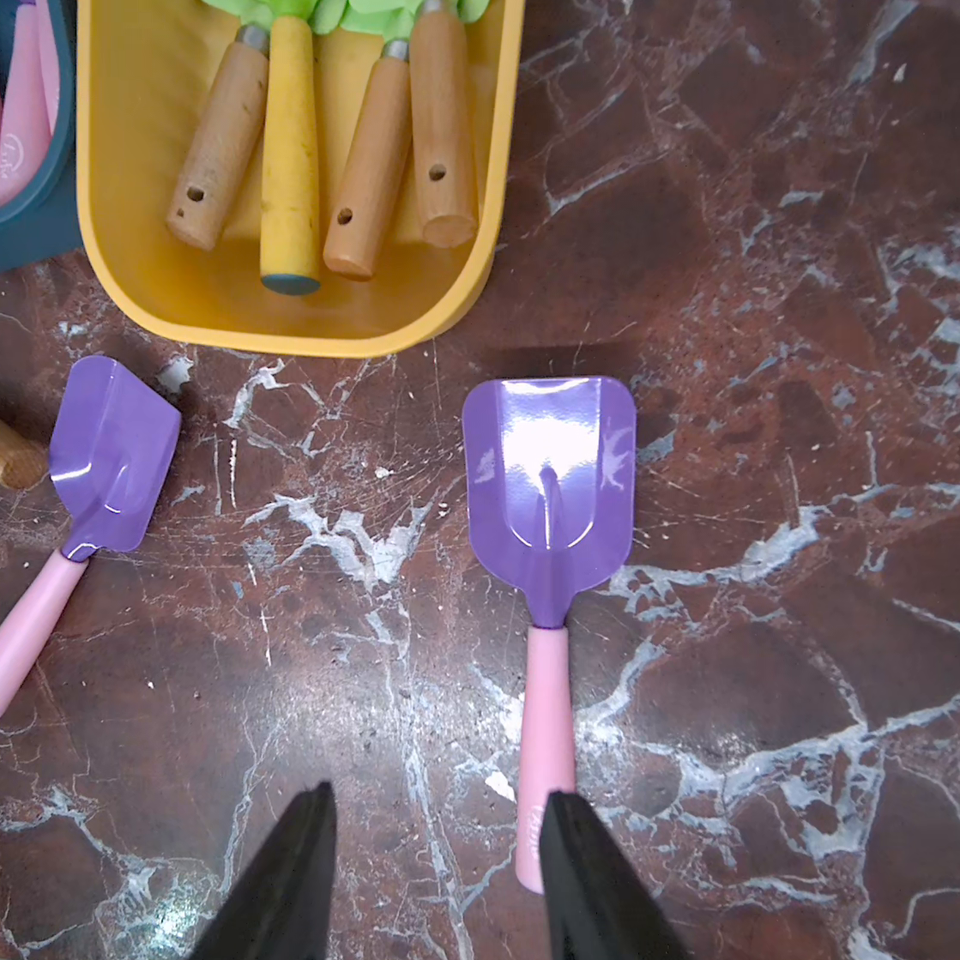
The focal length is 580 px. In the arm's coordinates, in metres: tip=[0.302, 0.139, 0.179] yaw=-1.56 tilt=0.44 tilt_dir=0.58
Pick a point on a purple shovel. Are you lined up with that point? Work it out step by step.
Purple shovel: pixel (548, 430)
Where the gripper would land: (532, 572)
Error right in the picture ≈ 0.007 m
Error up in the picture ≈ 0.058 m
Picture right, in the arm's axes = (cos(yaw), sin(yaw)) = (cos(-1.56), sin(-1.56)) = (0.011, -1.000)
Picture up, in the arm's axes = (-sin(yaw), cos(yaw)) = (1.000, 0.011)
Move = error right × picture right + error up × picture up = 0.007 × (0.011, -1.000) + 0.058 × (1.000, 0.011) = (0.058, -0.006) m
Goal = tip + move = (0.302, 0.139) + (0.058, -0.006) = (0.360, 0.133) m
Distance to move = √(0.058² + (-0.006)²) = 0.058 m
Lined up (within 0.02 m)? 0.058 ≥ 0.02, so no
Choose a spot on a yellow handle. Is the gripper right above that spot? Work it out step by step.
Yellow handle: pixel (291, 201)
Where the gripper would land: (532, 572)
Error right in the picture ≈ -0.098 m
Error up in the picture ≈ 0.145 m
Picture right, in the arm's axes = (cos(yaw), sin(yaw)) = (cos(-1.56), sin(-1.56)) = (0.011, -1.000)
Picture up, in the arm's axes = (-sin(yaw), cos(yaw)) = (1.000, 0.011)
Move = error right × picture right + error up × picture up = -0.098 × (0.011, -1.000) + 0.145 × (1.000, 0.011) = (0.144, 0.100) m
Goal = tip + move = (0.302, 0.139) + (0.144, 0.100) = (0.446, 0.239) m
Distance to move = √(0.144² + 0.100²) = 0.175 m
Lined up (within 0.02 m)? 0.175 ≥ 0.02, so no
